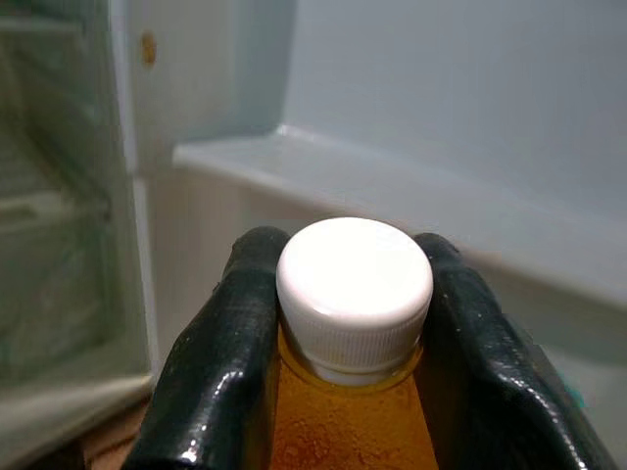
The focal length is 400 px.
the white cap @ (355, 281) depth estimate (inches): 2.7
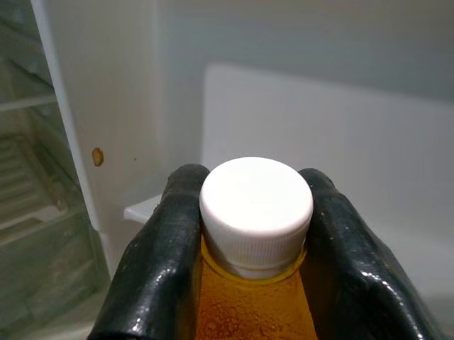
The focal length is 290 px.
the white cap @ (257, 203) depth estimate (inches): 2.7
